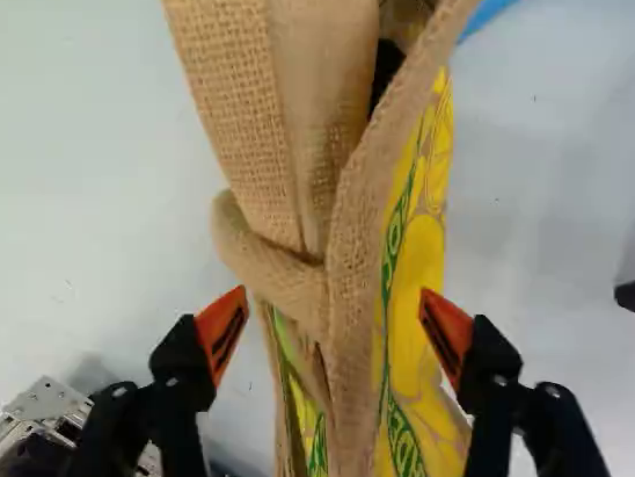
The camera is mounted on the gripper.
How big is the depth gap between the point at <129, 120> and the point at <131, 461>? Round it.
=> 0.23 metres.
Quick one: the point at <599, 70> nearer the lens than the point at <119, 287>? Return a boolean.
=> True
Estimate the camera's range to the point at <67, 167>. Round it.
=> 0.35 metres.
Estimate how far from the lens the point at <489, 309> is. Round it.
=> 0.39 metres.
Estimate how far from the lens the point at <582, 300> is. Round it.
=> 0.38 metres.
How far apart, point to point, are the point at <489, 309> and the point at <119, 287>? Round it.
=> 0.53 metres.
